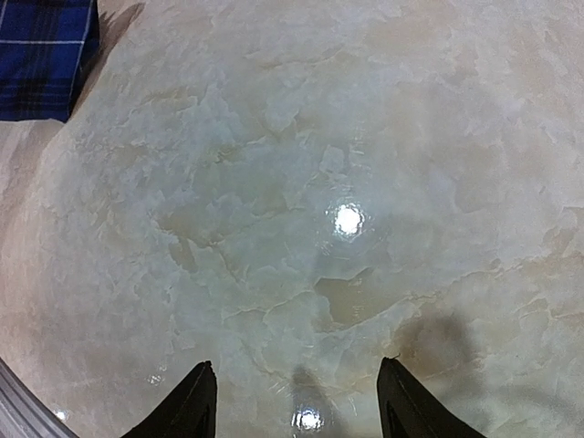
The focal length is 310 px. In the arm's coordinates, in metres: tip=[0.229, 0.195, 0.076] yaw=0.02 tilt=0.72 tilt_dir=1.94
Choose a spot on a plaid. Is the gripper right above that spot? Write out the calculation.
Plaid: at (49, 36)
Spot straight below the gripper: (334, 344)
Error right in the picture ≈ -0.277 m
Error up in the picture ≈ 0.288 m
Picture right, in the arm's axes = (cos(yaw), sin(yaw)) = (cos(0.02), sin(0.02)) = (1.000, 0.020)
Picture up, in the arm's axes = (-sin(yaw), cos(yaw)) = (-0.020, 1.000)
Move = error right × picture right + error up × picture up = -0.277 × (1.000, 0.020) + 0.288 × (-0.020, 1.000) = (-0.283, 0.282) m
Target = tip + move = (0.229, 0.195) + (-0.283, 0.282) = (-0.054, 0.477) m
Length of the move = √((-0.283)² + 0.282²) = 0.400 m
Lined up (within 0.02 m)? 0.400 ≥ 0.02, so no
